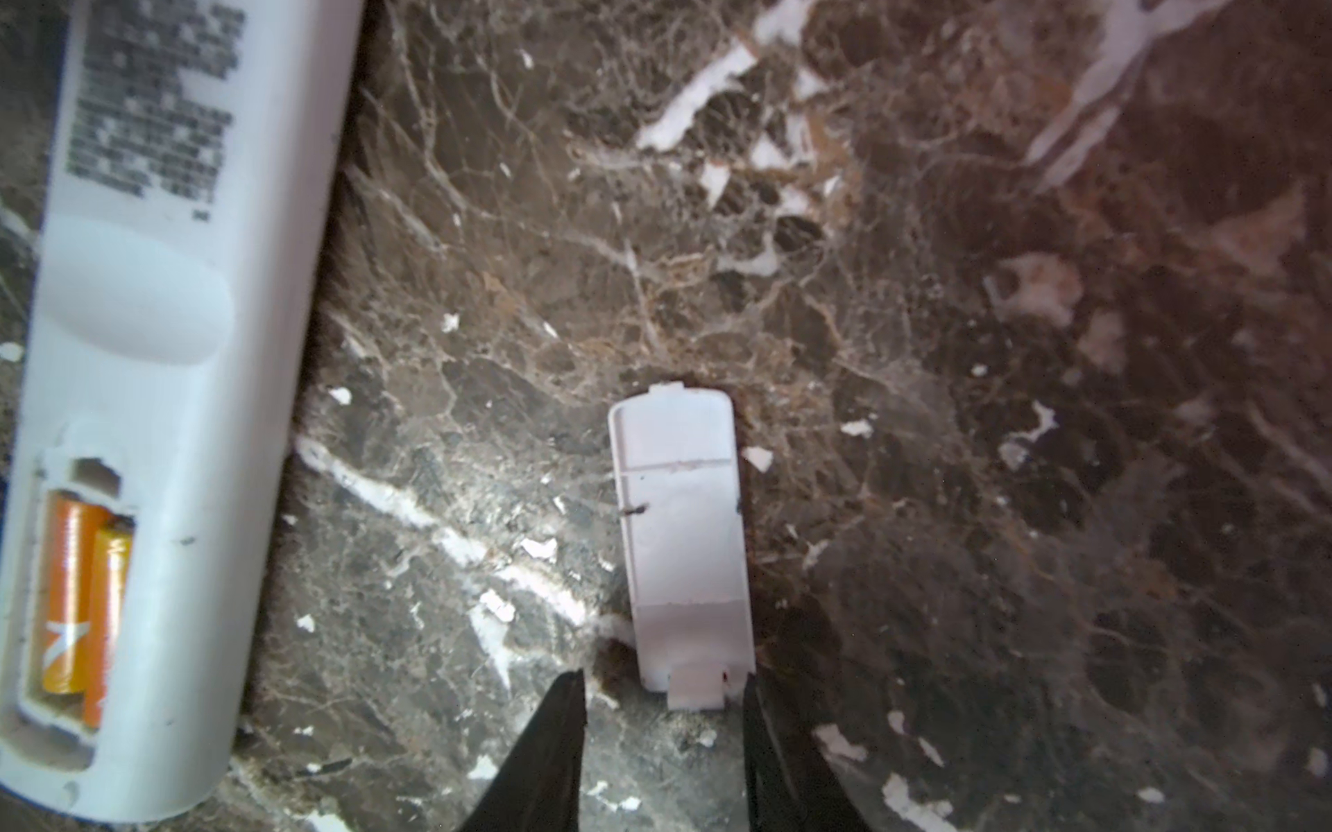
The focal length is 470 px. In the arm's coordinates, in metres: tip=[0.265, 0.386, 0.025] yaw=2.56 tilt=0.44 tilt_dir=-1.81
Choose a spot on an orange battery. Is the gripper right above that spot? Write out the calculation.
Orange battery: pixel (113, 541)
Going straight down, the gripper lands at: (659, 679)
Error right in the picture ~ -0.111 m
Error up in the picture ~ 0.029 m
Picture right, in the arm's axes = (cos(yaw), sin(yaw)) = (cos(2.56), sin(2.56)) = (-0.836, 0.549)
Picture up, in the arm's axes = (-sin(yaw), cos(yaw)) = (-0.549, -0.836)
Move = error right * picture right + error up * picture up = -0.111 * (-0.836, 0.549) + 0.029 * (-0.549, -0.836) = (0.077, -0.085) m
Target = tip + move = (0.265, 0.386) + (0.077, -0.085) = (0.342, 0.301) m
Length of the move = sqrt(0.077**2 + (-0.085)**2) = 0.115 m
Lined up (within 0.02 m)? 0.115 >= 0.02, so no
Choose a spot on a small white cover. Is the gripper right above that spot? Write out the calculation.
Small white cover: pixel (673, 428)
Going straight down, the gripper lands at: (659, 679)
Error right in the picture ~ 0.003 m
Error up in the picture ~ 0.050 m
Picture right, in the arm's axes = (cos(yaw), sin(yaw)) = (cos(2.56), sin(2.56)) = (-0.836, 0.549)
Picture up, in the arm's axes = (-sin(yaw), cos(yaw)) = (-0.549, -0.836)
Move = error right * picture right + error up * picture up = 0.003 * (-0.836, 0.549) + 0.050 * (-0.549, -0.836) = (-0.030, -0.040) m
Target = tip + move = (0.265, 0.386) + (-0.030, -0.040) = (0.235, 0.346) m
Length of the move = sqrt((-0.030)**2 + (-0.040)**2) = 0.050 m
Lined up (within 0.02 m)? 0.050 >= 0.02, so no
